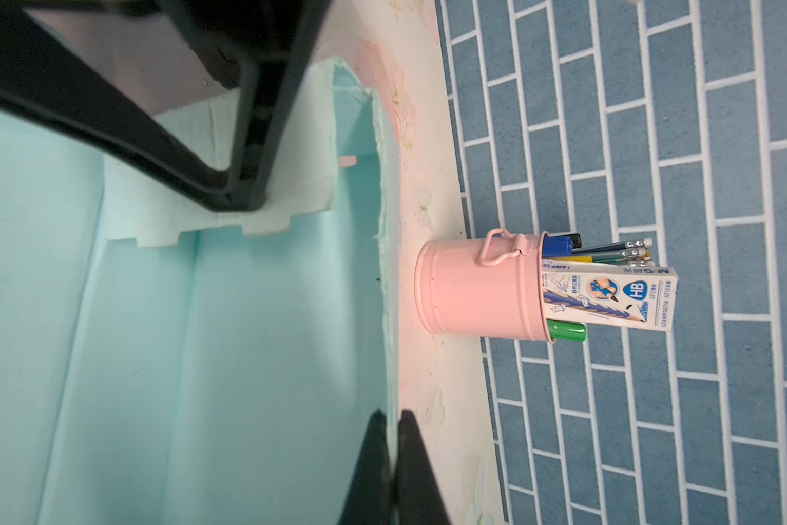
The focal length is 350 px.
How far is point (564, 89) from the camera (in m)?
0.415
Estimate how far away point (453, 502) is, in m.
0.383
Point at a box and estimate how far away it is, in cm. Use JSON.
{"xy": [610, 295], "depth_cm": 29.7}
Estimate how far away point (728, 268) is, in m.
0.362
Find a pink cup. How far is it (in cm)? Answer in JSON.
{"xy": [477, 279], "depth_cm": 31.6}
